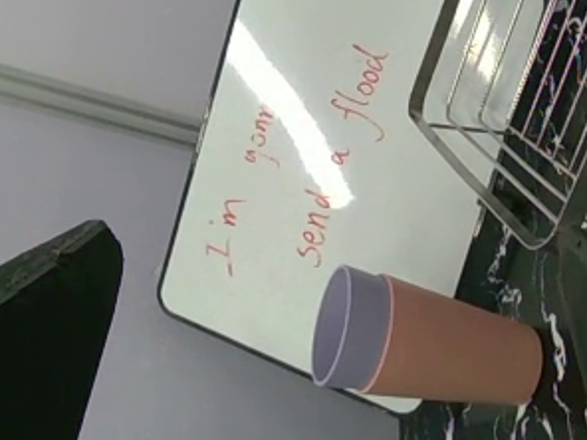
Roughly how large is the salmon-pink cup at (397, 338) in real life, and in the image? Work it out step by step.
True span ≈ 16.8 cm
Edges: (318, 322), (540, 367)
Apparent span = √((540 - 318)² + (367 - 322)²) = 227 px
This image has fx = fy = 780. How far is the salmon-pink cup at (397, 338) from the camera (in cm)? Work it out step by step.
Distance from the camera = focal length × true span / apparent span = 780 × 16.8 / 227 = 57.7 cm
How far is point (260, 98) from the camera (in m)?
0.76
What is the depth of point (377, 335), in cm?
52.7
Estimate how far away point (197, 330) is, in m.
0.81
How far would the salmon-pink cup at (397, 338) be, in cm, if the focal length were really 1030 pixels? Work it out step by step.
Distance from the camera = focal length × true span / apparent span = 1030 × 16.8 / 227 = 76.2 cm
